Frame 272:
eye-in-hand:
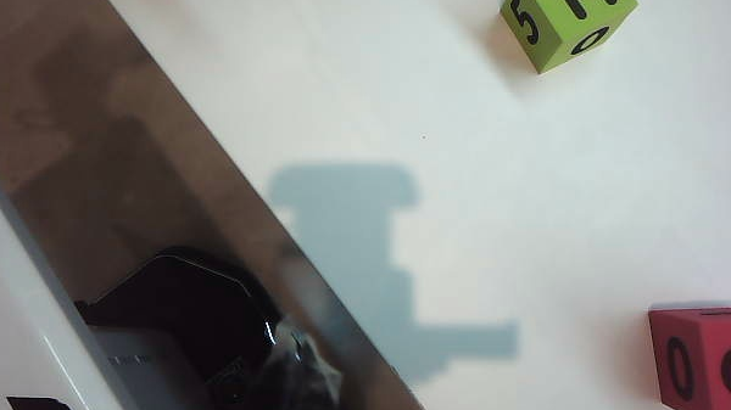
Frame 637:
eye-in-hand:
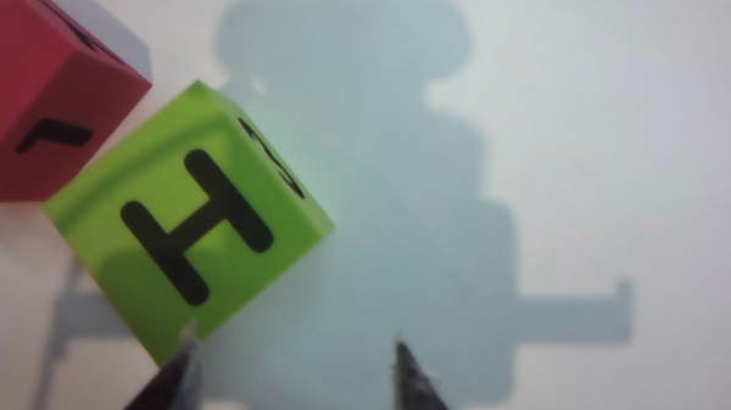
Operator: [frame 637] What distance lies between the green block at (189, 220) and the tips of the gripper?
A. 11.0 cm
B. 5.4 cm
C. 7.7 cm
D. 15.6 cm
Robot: B.
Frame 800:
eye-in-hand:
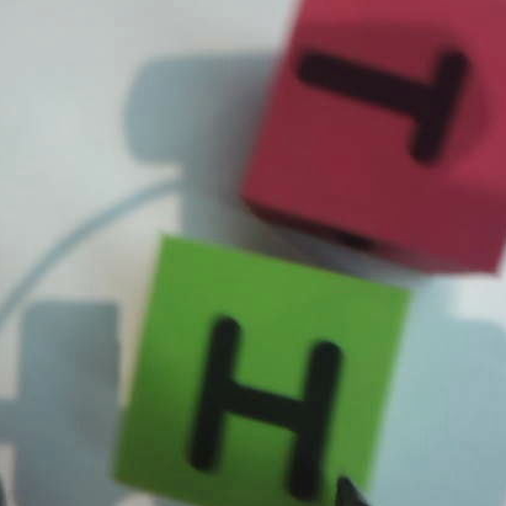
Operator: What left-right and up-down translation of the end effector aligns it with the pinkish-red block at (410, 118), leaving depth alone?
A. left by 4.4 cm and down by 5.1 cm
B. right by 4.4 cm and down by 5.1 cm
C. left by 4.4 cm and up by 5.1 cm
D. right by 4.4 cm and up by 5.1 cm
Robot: D.
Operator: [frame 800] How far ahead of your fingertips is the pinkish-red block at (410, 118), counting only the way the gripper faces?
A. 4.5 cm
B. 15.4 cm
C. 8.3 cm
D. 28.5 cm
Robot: A.
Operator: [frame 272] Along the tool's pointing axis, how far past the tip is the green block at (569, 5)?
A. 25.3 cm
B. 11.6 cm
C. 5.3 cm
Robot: A.
